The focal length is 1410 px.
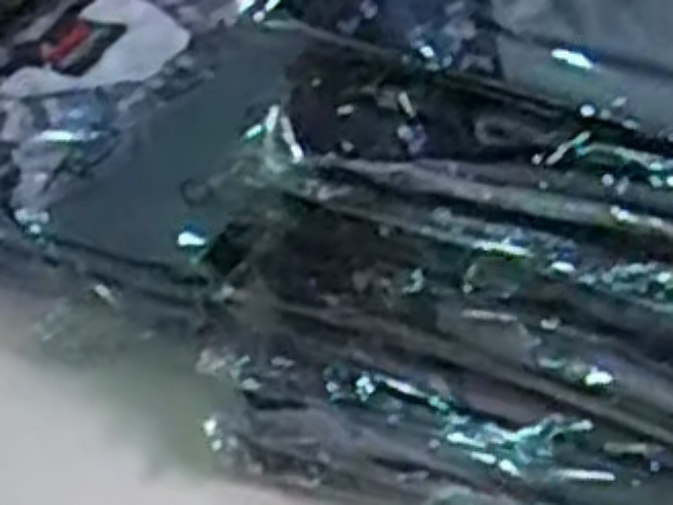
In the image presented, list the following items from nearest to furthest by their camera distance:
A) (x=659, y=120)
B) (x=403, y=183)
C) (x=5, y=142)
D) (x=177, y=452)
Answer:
1. (x=659, y=120)
2. (x=403, y=183)
3. (x=177, y=452)
4. (x=5, y=142)

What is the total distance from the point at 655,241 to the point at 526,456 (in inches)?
3.71

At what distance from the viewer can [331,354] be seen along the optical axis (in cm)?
47.1

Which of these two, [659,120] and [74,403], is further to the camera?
[74,403]

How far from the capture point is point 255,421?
0.49 meters

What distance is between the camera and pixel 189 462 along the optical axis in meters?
0.51

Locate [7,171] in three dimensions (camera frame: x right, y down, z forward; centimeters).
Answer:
(-13.3, -3.3, 58.9)

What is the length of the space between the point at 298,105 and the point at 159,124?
172mm

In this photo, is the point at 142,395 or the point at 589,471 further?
the point at 142,395

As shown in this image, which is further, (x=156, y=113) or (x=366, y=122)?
(x=156, y=113)

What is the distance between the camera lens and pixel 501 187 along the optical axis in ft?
1.36

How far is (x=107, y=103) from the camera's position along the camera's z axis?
61.0 cm

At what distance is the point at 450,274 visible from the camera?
44.6 centimetres

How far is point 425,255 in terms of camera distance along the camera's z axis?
0.45 meters

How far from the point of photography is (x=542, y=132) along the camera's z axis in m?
0.40

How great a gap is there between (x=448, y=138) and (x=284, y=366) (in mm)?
107

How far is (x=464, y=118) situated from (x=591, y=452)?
11.7 cm

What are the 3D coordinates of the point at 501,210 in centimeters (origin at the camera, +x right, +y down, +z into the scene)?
(4.9, -1.3, 41.9)

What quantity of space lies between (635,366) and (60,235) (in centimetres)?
26.1

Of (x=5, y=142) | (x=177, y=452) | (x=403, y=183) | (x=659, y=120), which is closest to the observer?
(x=659, y=120)

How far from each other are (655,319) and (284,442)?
14.2 cm

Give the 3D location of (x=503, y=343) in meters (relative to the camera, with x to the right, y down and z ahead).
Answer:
(0.053, 0.029, 0.445)

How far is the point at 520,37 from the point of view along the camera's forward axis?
0.40 meters
